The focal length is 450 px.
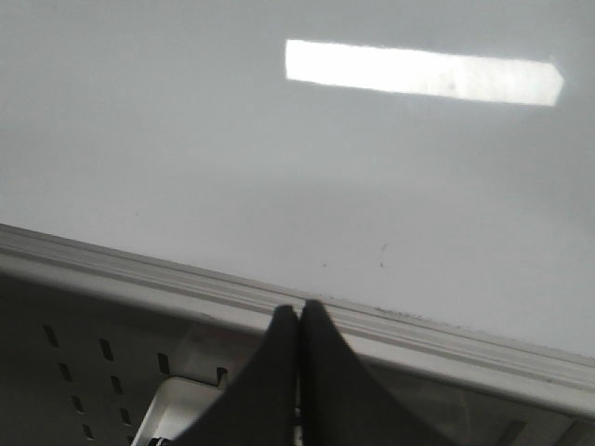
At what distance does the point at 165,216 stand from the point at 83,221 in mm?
45

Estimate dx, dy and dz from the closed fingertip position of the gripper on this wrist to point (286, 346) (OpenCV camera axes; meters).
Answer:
(-0.004, -0.006, -0.027)

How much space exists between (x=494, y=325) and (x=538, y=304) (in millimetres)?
23

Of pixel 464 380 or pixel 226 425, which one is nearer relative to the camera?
pixel 226 425

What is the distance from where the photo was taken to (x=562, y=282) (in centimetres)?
21.7

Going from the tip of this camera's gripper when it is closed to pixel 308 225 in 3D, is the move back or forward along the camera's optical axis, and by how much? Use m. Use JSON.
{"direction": "forward", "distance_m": 0.113}

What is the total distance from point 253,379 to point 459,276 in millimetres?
168

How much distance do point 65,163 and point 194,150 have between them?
0.07 meters

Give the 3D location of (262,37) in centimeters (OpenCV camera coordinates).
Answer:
(-1.9, -8.4, 21.9)

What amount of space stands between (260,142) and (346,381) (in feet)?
0.54

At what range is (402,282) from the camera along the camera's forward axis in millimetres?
228

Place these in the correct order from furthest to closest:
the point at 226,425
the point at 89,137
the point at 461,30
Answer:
the point at 89,137 → the point at 461,30 → the point at 226,425

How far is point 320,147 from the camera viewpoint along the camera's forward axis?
22.4cm

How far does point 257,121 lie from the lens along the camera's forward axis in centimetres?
22.6

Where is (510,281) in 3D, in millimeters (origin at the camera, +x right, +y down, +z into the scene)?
(100, 32, 220)

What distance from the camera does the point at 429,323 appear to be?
0.766ft

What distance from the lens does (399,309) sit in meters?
0.23

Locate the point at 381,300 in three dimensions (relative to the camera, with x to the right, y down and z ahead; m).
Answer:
(0.041, 0.044, 0.230)

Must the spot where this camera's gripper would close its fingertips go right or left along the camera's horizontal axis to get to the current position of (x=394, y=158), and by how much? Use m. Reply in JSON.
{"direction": "right", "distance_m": 0.045}

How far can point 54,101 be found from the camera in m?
0.24

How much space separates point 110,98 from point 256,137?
0.258 ft

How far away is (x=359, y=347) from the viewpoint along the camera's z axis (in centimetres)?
23.0

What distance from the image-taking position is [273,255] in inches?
9.29

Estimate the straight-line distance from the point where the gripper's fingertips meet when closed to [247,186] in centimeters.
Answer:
12.6

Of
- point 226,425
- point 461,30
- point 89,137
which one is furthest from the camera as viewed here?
point 89,137
